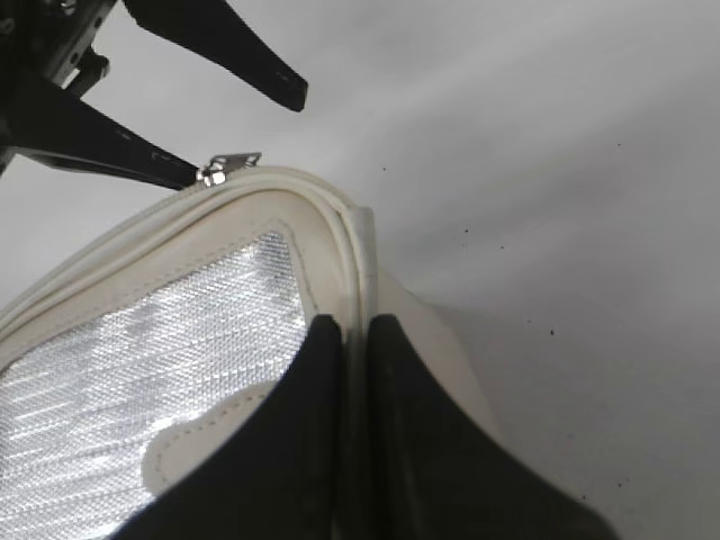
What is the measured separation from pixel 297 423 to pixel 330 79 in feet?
0.898

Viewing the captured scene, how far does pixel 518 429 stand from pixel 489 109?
0.150m

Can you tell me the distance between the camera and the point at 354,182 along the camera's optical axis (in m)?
0.292

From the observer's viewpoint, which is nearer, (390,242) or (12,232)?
(390,242)

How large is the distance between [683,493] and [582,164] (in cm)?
13.4

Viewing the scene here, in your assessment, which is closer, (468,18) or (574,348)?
(574,348)

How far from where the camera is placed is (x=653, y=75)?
24.5cm

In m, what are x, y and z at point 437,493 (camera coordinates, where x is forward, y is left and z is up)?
(0.062, -0.008, -0.027)

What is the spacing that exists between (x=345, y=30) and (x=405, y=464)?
0.304 metres

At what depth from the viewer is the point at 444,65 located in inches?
11.51

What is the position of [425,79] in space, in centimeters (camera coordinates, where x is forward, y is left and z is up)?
(29.5, -3.4, 9.1)

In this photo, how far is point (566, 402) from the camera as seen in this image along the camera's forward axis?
0.718 ft

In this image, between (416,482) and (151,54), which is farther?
(151,54)

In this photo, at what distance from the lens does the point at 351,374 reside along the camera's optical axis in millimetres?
106

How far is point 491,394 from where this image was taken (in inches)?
9.11

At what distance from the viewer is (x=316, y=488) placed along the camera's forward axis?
0.064 m

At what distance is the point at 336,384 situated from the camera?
0.095 metres
